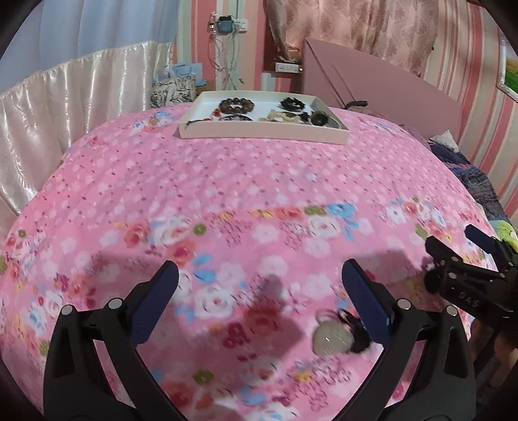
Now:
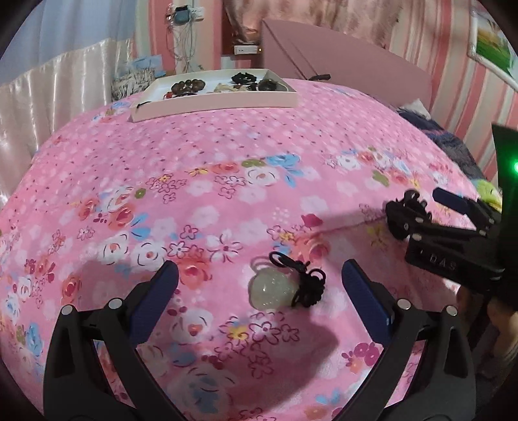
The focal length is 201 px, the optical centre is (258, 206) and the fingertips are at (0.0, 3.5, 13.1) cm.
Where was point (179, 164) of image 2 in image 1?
[240, 201]
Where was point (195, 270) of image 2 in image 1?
[265, 320]
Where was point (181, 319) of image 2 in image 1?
[251, 365]
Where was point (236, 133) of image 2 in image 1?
[294, 172]
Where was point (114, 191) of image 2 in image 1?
[168, 221]
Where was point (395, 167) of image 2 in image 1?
[433, 220]
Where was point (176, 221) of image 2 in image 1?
[244, 268]
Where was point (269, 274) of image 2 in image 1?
[330, 326]
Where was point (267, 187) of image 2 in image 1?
[330, 241]
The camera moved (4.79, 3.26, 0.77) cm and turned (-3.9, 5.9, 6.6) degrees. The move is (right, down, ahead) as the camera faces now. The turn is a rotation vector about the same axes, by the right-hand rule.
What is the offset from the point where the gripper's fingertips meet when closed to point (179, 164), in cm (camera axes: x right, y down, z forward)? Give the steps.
Match in image 1: (240, 201)
Lens distortion: too large to triangulate
Estimated depth ≈ 22.3 cm
Right of the camera ≈ -9.5 cm
Down from the camera ≈ -5.0 cm
Offset = (right, down, depth) - fingertips = (-9.5, -5.0, 22.3) - (0.0, 3.5, 13.1) = (-9.5, -8.5, 9.2) cm
Would the fingertips close on that exact spot? no
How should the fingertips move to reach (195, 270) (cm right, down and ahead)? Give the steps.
Match in image 1: (265, 320)
Lens distortion: too large to triangulate
Estimated depth ≈ 13.8 cm
Right of the camera ≈ -4.7 cm
Down from the camera ≈ 4.7 cm
Offset = (right, down, depth) - fingertips = (-4.7, 4.7, 13.8) - (0.0, 3.5, 13.1) = (-4.7, 1.2, 0.7) cm
Would the fingertips close on that exact spot? maybe
